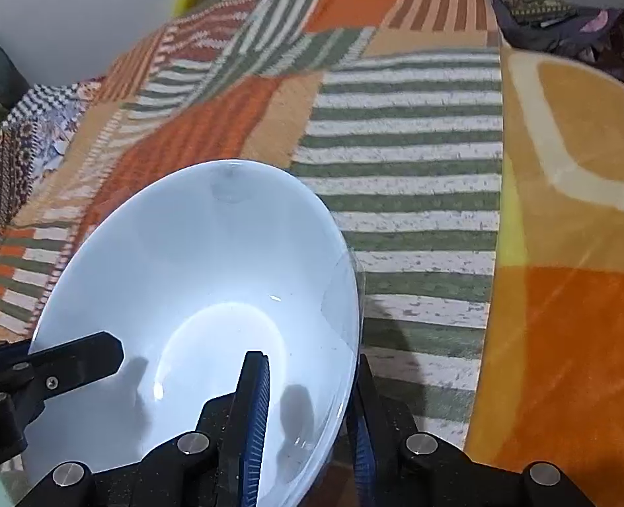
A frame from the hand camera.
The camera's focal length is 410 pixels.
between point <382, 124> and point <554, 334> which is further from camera point <382, 124>
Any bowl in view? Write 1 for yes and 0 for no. 1
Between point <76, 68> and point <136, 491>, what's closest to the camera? point <136, 491>
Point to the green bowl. no green bowl in view
